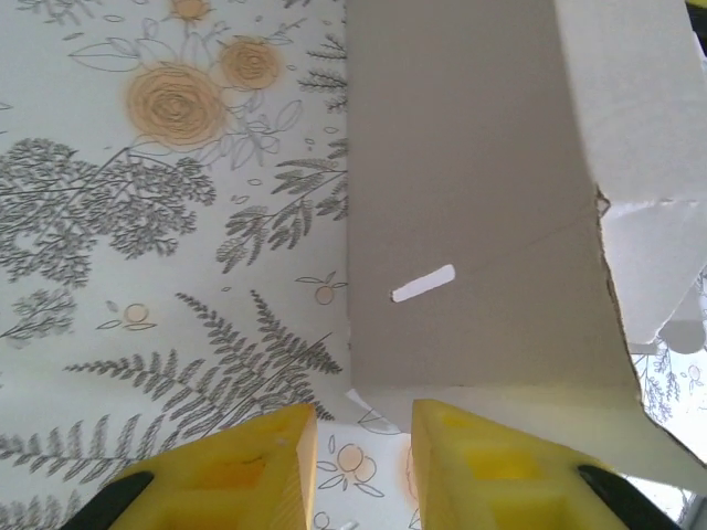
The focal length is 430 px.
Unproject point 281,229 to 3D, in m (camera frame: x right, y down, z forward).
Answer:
(-0.033, -0.016, 0.187)

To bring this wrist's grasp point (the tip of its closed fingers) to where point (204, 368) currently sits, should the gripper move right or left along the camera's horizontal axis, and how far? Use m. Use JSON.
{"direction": "left", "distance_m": 0.060}

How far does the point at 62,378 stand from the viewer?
0.15m

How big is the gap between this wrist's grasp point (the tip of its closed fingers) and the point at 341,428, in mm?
87

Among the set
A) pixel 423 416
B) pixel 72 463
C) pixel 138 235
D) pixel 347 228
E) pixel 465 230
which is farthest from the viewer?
pixel 347 228

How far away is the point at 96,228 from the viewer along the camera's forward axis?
16.2 centimetres

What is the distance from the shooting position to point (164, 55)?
19.0 cm

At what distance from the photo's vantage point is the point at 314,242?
19.1cm

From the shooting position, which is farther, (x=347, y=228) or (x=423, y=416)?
(x=347, y=228)

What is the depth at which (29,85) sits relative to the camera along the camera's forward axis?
16.7cm

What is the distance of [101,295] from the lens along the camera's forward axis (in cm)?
15.7

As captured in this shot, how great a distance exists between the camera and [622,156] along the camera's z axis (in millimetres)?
77

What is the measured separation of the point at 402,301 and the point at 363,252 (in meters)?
0.04

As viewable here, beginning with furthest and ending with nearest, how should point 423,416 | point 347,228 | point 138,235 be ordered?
point 347,228, point 138,235, point 423,416

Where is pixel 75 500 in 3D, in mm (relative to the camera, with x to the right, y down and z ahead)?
(-92, 77, 139)

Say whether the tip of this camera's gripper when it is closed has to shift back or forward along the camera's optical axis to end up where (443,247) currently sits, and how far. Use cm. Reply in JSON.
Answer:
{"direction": "forward", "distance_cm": 2.7}

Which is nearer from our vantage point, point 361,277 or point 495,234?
point 495,234

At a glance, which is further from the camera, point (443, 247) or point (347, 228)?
point (347, 228)

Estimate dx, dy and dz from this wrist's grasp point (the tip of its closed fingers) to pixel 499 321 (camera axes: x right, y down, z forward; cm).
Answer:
(3.1, -2.2, 0.4)

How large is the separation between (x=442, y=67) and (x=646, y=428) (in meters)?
0.11

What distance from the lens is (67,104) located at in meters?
0.17

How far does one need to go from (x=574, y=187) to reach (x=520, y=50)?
0.04 m

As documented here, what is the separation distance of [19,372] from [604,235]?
0.576 feet

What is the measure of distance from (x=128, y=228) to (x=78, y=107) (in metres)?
0.05

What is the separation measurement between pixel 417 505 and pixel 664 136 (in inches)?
6.30

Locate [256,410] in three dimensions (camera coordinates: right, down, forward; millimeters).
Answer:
(-39, 56, 165)

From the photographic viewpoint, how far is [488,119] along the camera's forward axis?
10.5cm
